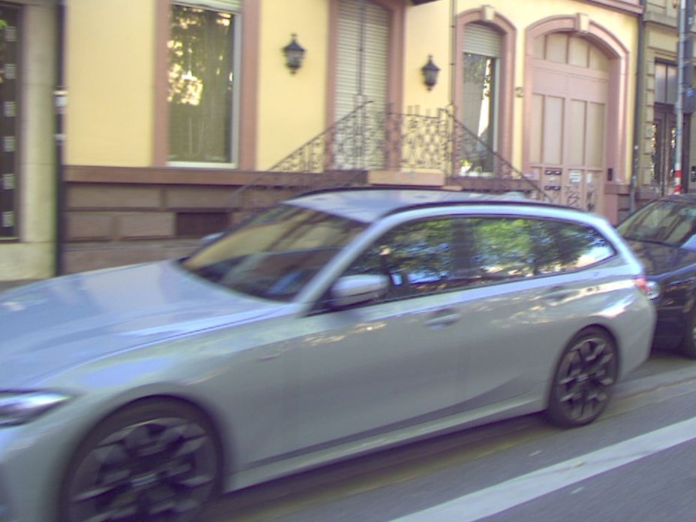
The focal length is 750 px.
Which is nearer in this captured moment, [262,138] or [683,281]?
[683,281]

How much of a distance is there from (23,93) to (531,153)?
860cm

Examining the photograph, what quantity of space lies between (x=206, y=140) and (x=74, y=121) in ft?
6.48

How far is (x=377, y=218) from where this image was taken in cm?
409

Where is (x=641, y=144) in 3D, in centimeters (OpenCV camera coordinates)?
(613, -233, 1485)

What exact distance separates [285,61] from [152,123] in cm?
206

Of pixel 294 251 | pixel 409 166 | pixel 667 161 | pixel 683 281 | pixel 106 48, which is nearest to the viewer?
pixel 294 251

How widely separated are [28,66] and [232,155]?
274 cm

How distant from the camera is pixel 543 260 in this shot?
4750 millimetres

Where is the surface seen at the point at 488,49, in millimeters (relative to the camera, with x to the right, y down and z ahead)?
(2478, -3586, 12739)

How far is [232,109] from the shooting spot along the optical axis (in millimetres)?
10688

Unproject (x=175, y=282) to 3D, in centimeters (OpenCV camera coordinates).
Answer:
(-86, 10, 397)

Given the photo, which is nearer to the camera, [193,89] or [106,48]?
[106,48]

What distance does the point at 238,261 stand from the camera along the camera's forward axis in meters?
4.97

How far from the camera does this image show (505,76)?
42.0ft

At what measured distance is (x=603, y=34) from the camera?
14.0m

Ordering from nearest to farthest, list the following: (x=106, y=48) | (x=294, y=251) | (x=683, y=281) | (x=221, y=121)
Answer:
(x=294, y=251)
(x=683, y=281)
(x=106, y=48)
(x=221, y=121)

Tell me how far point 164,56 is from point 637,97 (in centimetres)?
972

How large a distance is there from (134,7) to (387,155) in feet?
13.9

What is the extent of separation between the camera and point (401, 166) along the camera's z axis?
10129mm

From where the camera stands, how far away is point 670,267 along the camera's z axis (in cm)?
623

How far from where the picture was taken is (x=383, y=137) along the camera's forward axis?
11749mm

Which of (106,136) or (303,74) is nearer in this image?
(106,136)
